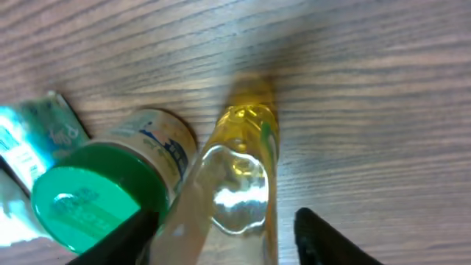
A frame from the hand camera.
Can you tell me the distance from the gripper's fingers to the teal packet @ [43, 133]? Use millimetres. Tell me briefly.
From the end effector fingertips to the teal packet @ [43, 133] it is 150 millimetres.
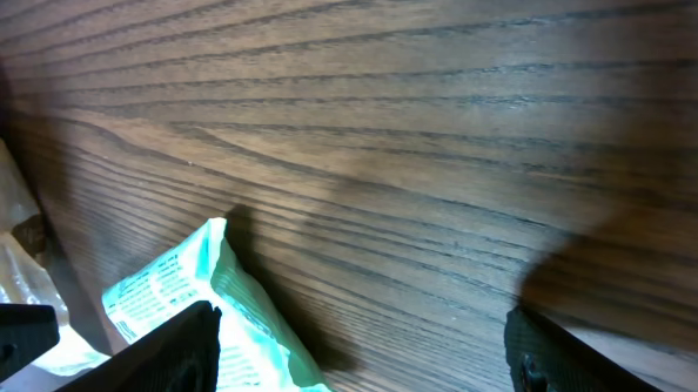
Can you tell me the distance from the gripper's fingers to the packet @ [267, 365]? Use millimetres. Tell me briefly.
From the end effector fingertips to the packet @ [267, 365] it is 55 millimetres.
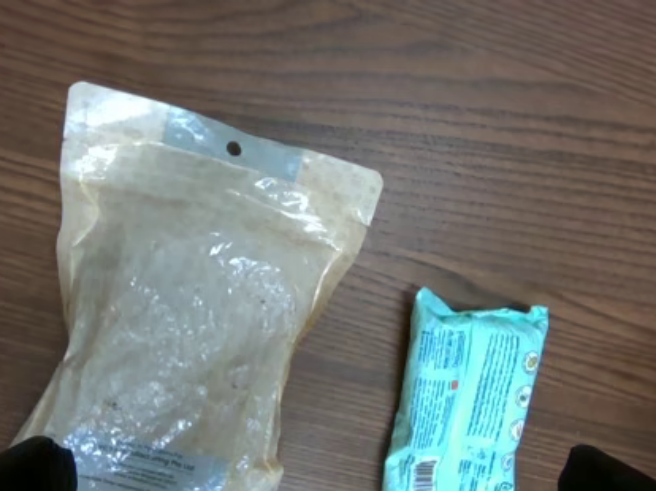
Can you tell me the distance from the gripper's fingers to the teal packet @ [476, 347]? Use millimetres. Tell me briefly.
From the end effector fingertips to the teal packet @ [476, 347] it is 201 millimetres.
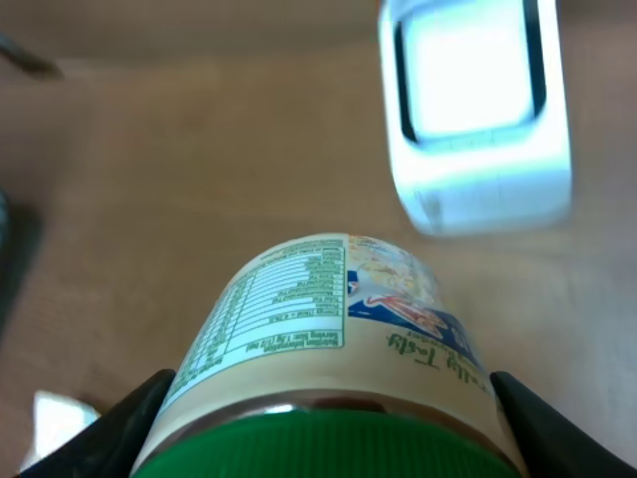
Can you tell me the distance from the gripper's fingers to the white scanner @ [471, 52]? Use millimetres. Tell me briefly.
From the end effector fingertips to the white scanner @ [471, 52] it is 187 millimetres.
